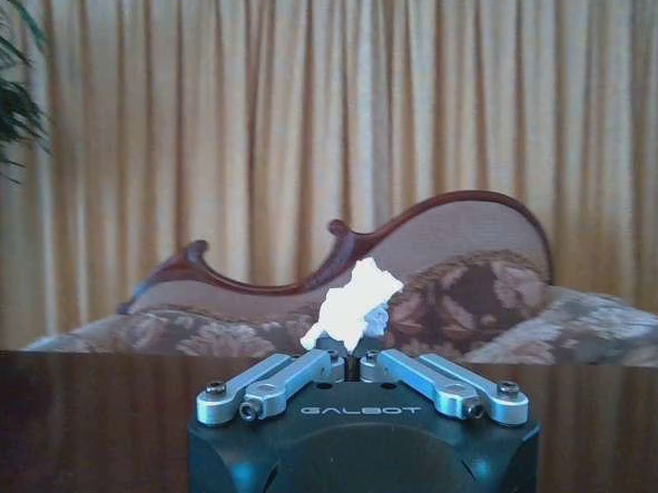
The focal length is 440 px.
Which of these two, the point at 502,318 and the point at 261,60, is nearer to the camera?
the point at 502,318

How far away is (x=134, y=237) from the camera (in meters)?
2.333

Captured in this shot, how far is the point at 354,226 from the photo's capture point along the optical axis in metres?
2.206

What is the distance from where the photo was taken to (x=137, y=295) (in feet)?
5.747

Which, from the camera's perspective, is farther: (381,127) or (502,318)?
(381,127)

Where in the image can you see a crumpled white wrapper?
(352, 303)

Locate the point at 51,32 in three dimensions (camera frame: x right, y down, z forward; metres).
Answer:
(-1.475, -1.139, 2.278)

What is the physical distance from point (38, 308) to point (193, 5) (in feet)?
6.035

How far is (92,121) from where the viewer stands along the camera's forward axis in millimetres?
2300

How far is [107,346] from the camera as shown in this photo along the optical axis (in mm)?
1462

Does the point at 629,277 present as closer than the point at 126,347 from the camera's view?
No

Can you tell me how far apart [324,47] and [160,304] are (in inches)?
58.23

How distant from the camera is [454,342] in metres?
1.365

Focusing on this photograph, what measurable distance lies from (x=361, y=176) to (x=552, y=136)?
3.159ft

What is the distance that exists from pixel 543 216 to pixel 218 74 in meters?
1.795

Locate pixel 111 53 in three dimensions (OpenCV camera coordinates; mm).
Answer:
(-1148, -1020, 2271)

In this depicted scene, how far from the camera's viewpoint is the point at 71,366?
0.501 meters

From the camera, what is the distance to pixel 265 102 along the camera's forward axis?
2.241 m
